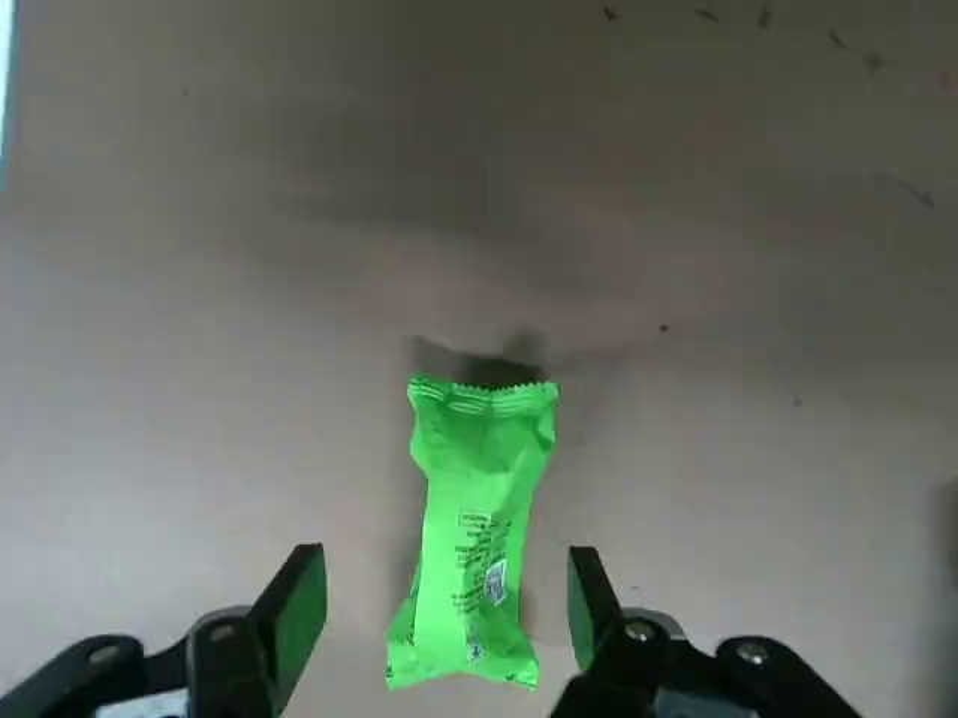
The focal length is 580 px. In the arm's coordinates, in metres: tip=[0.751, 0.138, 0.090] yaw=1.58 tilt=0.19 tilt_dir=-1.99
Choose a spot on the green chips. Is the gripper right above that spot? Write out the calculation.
Green chips: at (472, 531)
Spot straight below the gripper: (471, 528)
Error right in the picture ~ 0.000 m
Error up in the picture ~ -0.001 m
Picture right, in the arm's axes = (cos(yaw), sin(yaw)) = (cos(1.58), sin(1.58)) = (-0.009, 1.000)
Picture up, in the arm's axes = (-sin(yaw), cos(yaw)) = (-1.000, -0.009)
Move = error right * picture right + error up * picture up = 0.000 * (-0.009, 1.000) + (-0.001) * (-1.000, -0.009) = (0.001, 0.000) m
New position = tip + move = (0.751, 0.138) + (0.001, 0.000) = (0.752, 0.138) m
Length of the move = sqrt(0.001**2 + 0.000**2) = 0.001 m
Lined up (within 0.02 m)? 0.001 < 0.02, so yes
